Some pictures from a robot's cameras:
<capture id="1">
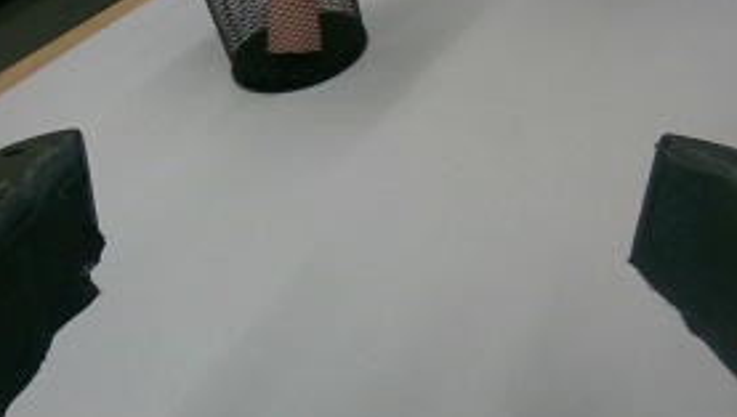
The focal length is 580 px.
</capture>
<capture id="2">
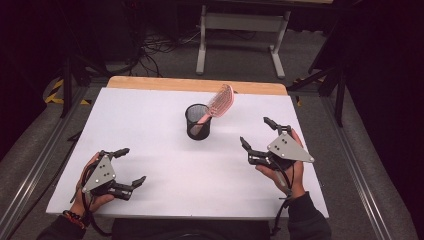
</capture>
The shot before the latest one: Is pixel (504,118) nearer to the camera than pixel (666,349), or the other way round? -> pixel (666,349)
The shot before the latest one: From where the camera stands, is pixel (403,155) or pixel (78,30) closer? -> pixel (403,155)
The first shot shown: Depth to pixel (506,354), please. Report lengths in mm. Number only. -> 178
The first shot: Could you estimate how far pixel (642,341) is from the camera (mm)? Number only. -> 174
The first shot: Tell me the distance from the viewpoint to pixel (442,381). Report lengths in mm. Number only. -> 176
